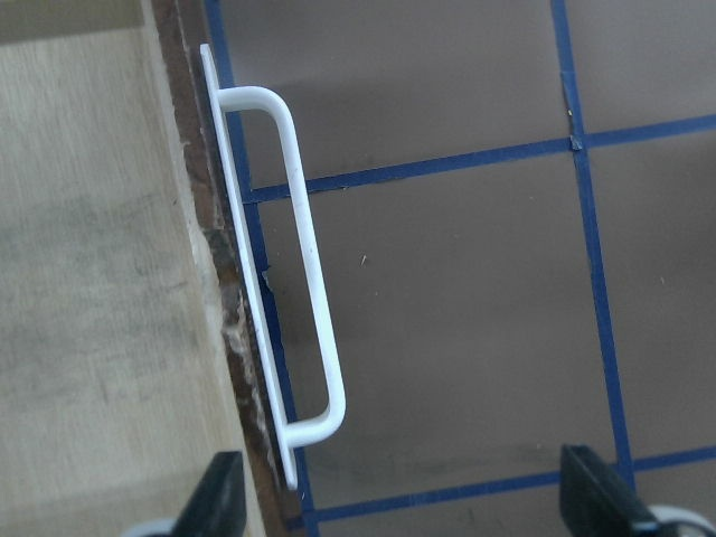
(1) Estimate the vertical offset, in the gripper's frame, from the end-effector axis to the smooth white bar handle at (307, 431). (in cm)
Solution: Move 2.7 cm down.
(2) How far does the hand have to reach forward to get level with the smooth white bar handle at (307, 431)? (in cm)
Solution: Still 8.6 cm.
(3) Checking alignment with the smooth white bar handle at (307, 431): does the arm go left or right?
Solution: Left, as far as I can tell.
